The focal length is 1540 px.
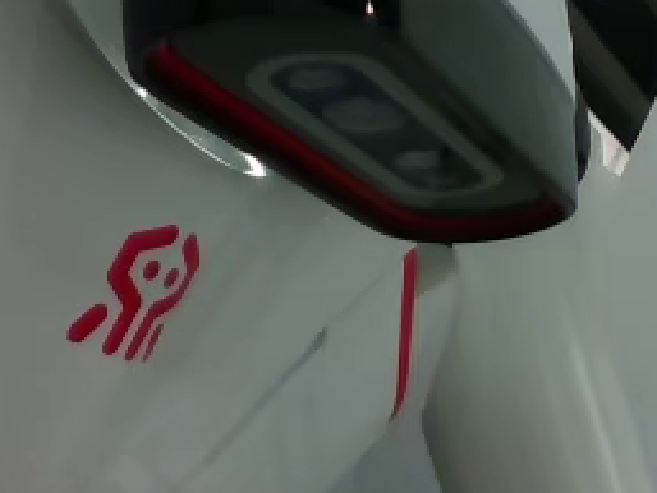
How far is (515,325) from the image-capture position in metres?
0.485

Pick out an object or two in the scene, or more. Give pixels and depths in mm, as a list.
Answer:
- white torso (14, 279): 282 mm

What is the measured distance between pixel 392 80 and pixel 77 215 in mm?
64

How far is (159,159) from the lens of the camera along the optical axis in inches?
11.61

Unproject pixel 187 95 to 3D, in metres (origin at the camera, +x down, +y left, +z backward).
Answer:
(-0.026, 0.024, -0.267)

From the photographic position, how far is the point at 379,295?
41.5 cm

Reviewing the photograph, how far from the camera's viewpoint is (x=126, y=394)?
320 mm

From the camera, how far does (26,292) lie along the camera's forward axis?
0.284 meters

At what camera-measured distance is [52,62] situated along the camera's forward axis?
0.888 ft

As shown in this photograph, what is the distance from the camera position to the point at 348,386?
42.5cm

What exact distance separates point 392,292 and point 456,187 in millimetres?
98

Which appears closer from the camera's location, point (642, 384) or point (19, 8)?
point (19, 8)

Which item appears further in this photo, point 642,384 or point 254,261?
point 642,384

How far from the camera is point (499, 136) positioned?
29.3 cm

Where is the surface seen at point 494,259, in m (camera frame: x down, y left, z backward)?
(0.004, -0.052, -0.487)

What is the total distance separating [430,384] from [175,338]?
0.169 m

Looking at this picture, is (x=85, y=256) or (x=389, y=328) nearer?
(x=85, y=256)

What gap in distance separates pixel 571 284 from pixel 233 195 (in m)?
0.214
